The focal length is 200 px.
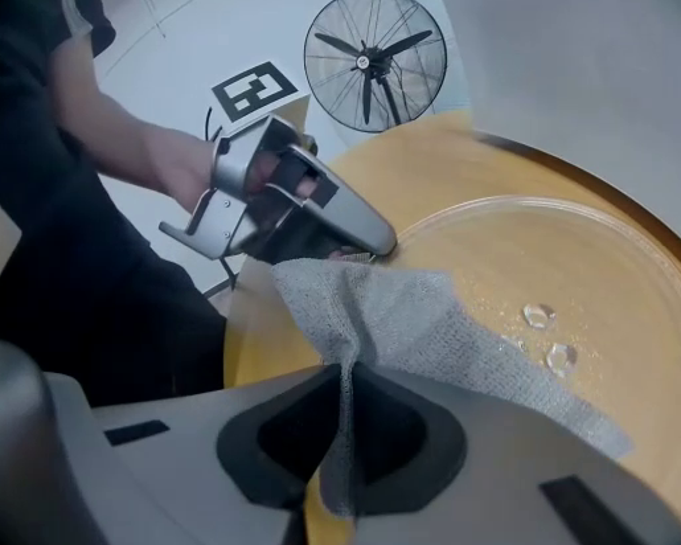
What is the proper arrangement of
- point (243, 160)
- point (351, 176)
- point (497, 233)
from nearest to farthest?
1. point (243, 160)
2. point (497, 233)
3. point (351, 176)

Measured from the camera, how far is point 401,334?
116 mm

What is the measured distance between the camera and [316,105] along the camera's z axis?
1.029m

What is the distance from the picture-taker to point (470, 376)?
3.76 inches

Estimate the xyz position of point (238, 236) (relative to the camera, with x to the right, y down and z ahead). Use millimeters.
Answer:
(-77, -27, 141)

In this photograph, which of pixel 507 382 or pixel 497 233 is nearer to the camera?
pixel 507 382

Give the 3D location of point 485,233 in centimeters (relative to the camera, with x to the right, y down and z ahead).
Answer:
(11.6, -3.1, 13.7)

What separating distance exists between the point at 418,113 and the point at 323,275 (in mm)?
1168

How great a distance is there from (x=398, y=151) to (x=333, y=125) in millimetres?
1045

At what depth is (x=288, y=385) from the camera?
0.080 meters

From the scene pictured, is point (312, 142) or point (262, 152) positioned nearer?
point (262, 152)

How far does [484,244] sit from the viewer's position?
13.1 cm

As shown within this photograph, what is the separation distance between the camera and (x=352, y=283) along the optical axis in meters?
0.124

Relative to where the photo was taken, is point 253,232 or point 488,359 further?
point 253,232

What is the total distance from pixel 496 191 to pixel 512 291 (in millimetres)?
139

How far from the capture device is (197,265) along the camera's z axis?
1.543 metres

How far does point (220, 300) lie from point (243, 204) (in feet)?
5.797

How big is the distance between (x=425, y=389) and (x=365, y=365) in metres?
0.033

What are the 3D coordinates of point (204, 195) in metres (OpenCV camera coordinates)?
(-0.103, -0.058, 0.129)

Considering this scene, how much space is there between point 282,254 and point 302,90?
0.455 feet

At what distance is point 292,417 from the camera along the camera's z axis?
0.219ft

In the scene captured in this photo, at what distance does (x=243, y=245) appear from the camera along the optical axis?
0.485 ft

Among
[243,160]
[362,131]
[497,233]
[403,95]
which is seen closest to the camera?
[243,160]
